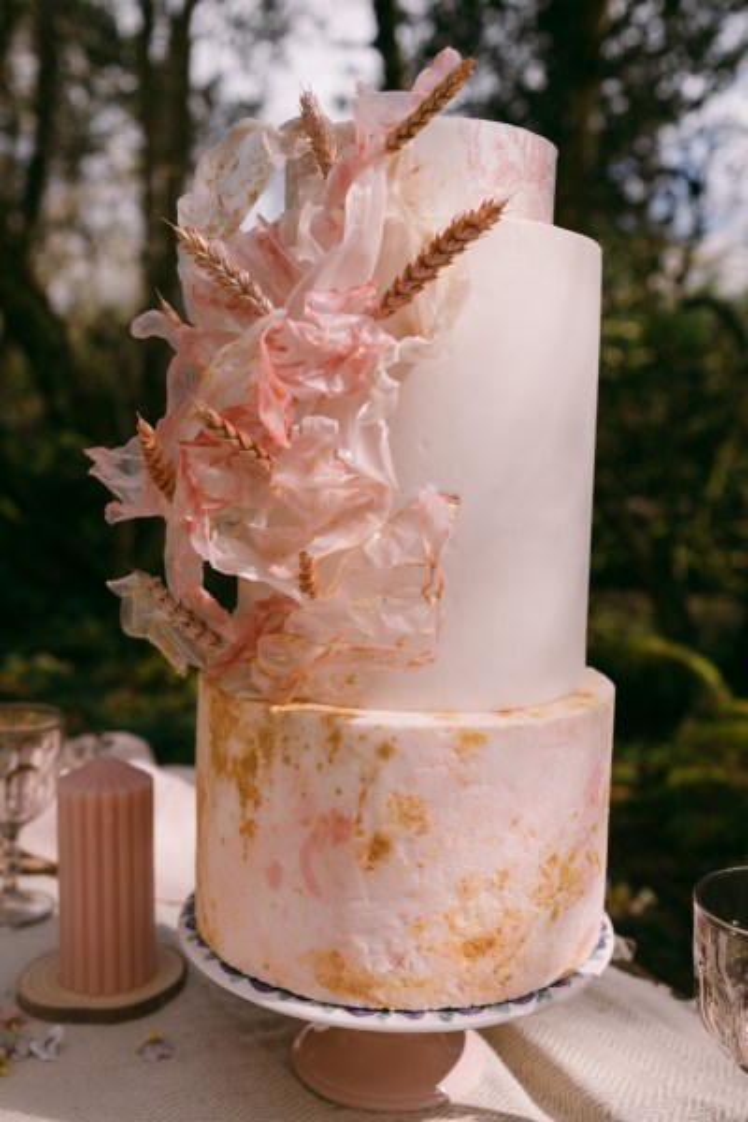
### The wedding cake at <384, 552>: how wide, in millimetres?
about 230 millimetres

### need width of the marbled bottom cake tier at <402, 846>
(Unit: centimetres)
about 19.7 centimetres

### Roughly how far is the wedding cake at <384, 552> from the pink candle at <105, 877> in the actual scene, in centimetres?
about 29.8 centimetres

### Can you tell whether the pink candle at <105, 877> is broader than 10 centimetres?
no

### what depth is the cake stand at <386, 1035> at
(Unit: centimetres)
about 85.4 centimetres

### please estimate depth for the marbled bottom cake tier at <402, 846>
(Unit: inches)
about 29.7 inches

